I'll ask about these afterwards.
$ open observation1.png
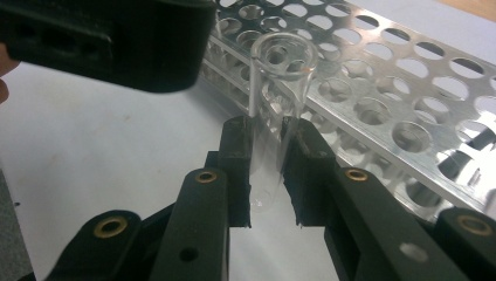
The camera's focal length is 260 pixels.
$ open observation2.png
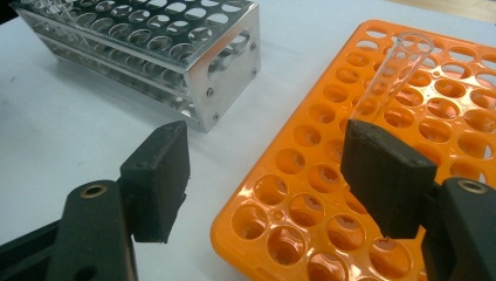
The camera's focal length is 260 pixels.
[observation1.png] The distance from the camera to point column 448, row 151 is 12.2 centimeters.
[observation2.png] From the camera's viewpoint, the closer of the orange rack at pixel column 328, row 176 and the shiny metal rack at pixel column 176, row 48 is the orange rack.
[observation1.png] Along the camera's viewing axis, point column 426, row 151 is 12.2 centimeters out.
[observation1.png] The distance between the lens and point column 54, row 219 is 18.7 centimeters.
